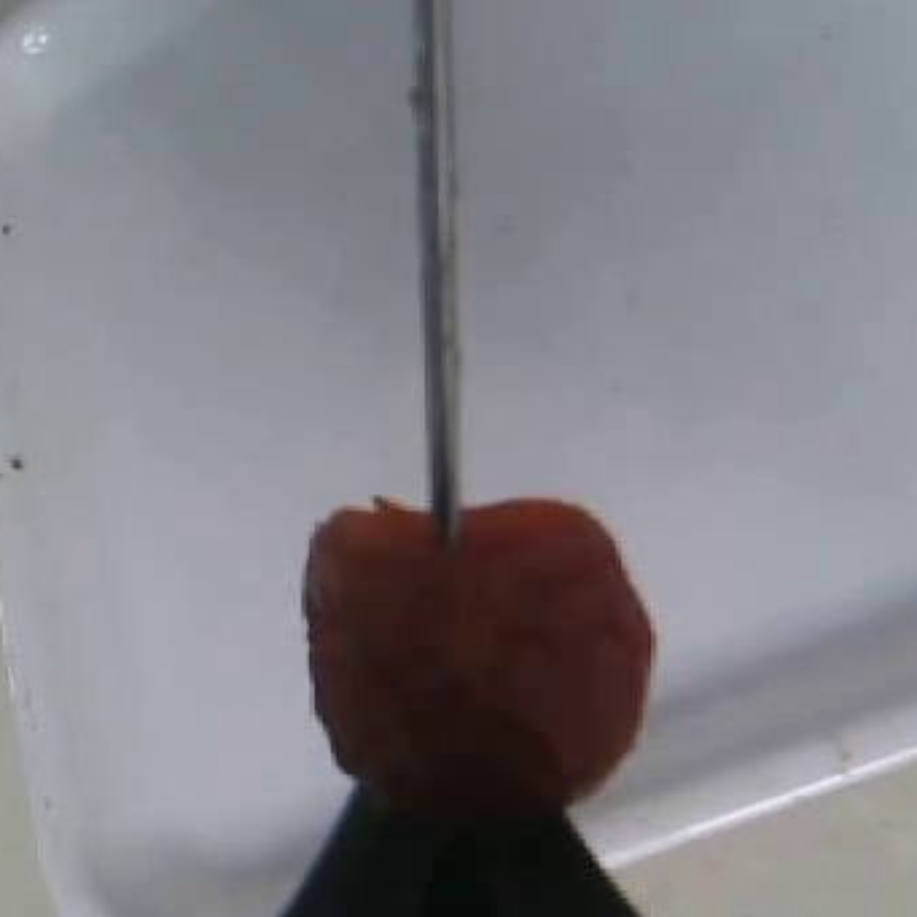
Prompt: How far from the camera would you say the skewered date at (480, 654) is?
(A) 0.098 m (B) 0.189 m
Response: A

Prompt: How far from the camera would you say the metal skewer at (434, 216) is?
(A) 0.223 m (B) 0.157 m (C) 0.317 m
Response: A

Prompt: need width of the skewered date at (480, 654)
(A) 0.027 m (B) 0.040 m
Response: A

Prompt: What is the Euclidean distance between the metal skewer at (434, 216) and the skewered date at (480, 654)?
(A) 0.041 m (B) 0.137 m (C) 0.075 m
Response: B

